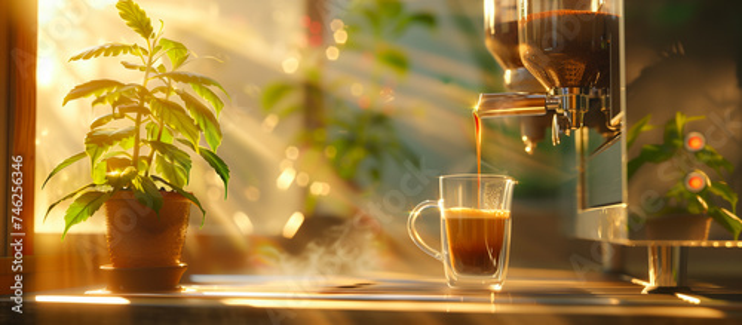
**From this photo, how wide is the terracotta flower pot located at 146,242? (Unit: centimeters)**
8.5 centimeters

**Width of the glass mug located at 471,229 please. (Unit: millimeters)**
87 millimeters

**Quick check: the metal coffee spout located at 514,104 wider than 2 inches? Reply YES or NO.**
NO

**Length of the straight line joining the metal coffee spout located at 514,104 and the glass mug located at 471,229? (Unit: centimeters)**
11.1 centimeters

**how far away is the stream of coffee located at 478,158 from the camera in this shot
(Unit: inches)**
37.8 inches

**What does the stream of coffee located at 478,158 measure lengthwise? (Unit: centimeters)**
8.9 centimeters

